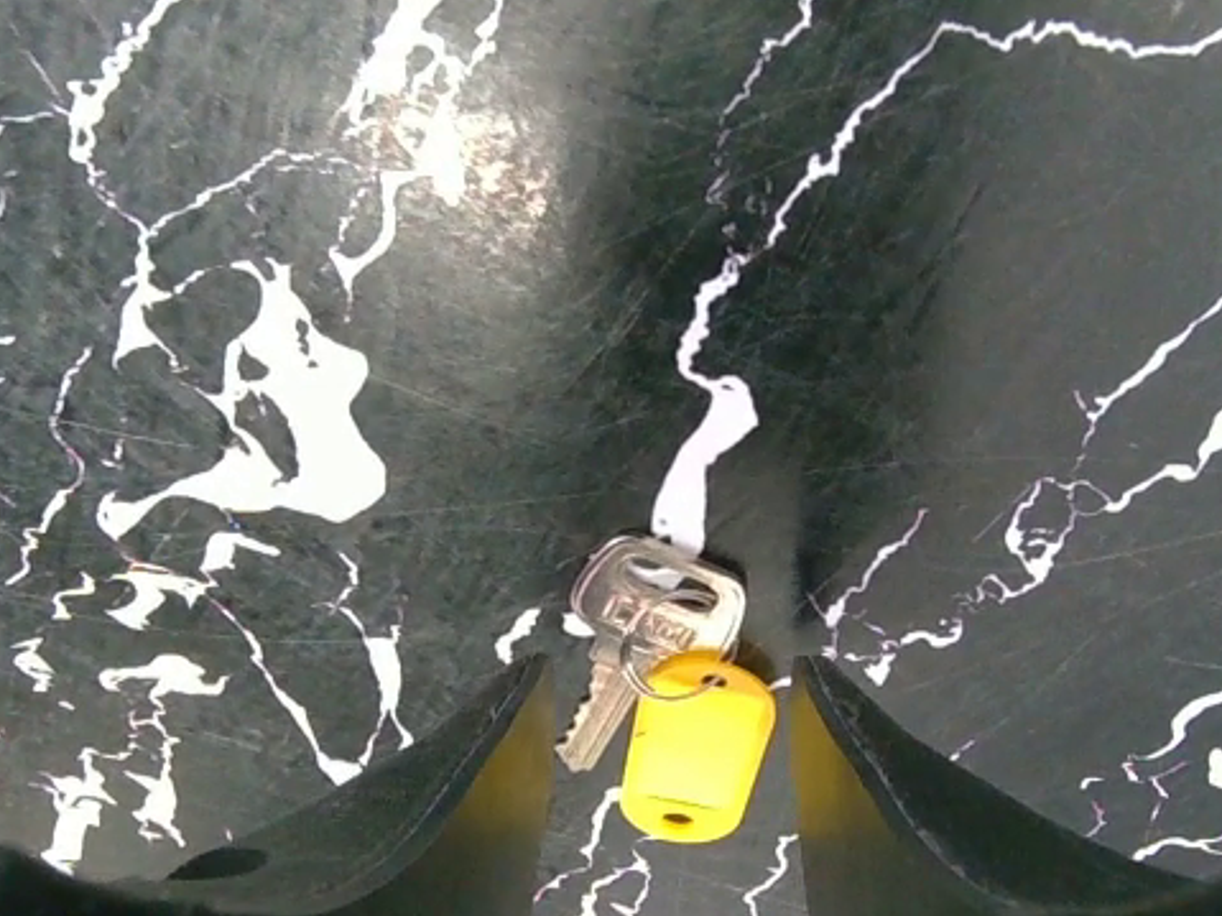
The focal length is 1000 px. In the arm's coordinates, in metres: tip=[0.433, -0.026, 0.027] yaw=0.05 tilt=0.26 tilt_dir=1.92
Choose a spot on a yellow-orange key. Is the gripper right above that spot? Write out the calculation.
Yellow-orange key: at (697, 743)
Spot straight below the gripper: (675, 631)
Offset right in the picture: about 0.004 m
Offset up in the picture: about -0.022 m
Picture right, in the arm's axes = (cos(yaw), sin(yaw)) = (cos(0.05), sin(0.05)) = (0.999, 0.050)
Picture up, in the arm's axes = (-sin(yaw), cos(yaw)) = (-0.050, 0.999)
Move = offset right * picture right + offset up * picture up = 0.004 * (0.999, 0.050) + (-0.022) * (-0.050, 0.999) = (0.005, -0.022) m
Goal = tip + move = (0.433, -0.026) + (0.005, -0.022) = (0.438, -0.048) m
Length of the move = sqrt(0.005^2 + (-0.022)^2) = 0.023 m
Lined up (within 0.02 m)? 0.023 >= 0.02, so no
